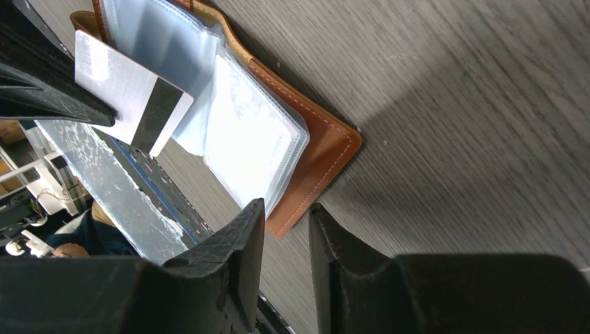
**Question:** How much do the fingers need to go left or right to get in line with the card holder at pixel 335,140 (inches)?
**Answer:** right 0.8 inches

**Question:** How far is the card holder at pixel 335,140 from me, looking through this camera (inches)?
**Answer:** 4.8 inches

